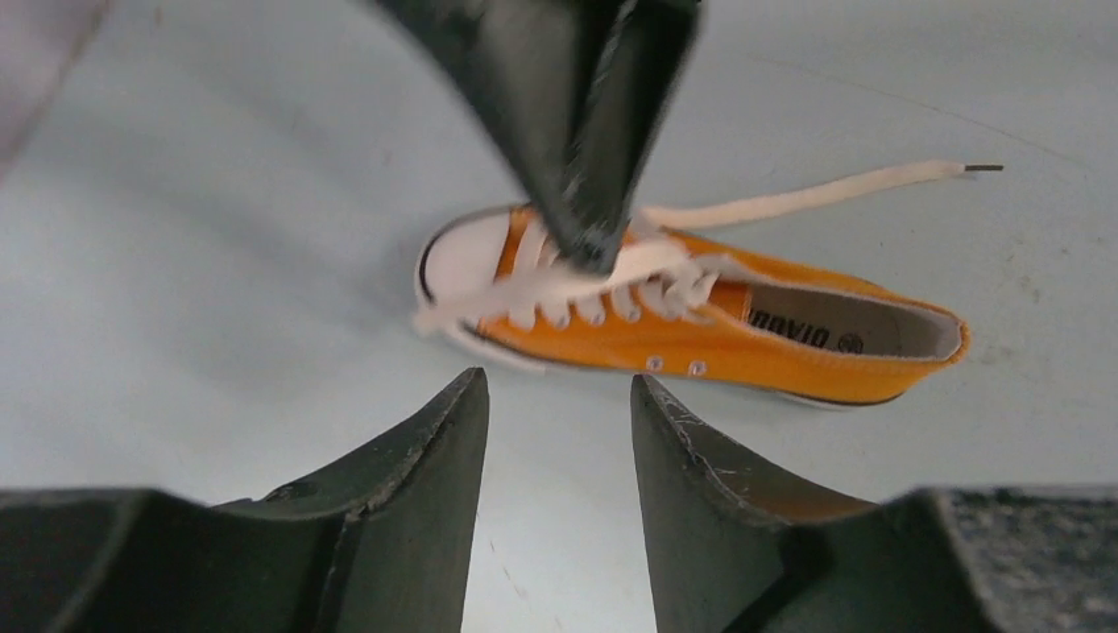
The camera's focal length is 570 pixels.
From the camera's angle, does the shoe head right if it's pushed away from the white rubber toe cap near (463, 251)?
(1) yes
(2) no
(1) yes
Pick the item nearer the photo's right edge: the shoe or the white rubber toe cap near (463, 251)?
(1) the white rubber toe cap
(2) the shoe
(2) the shoe
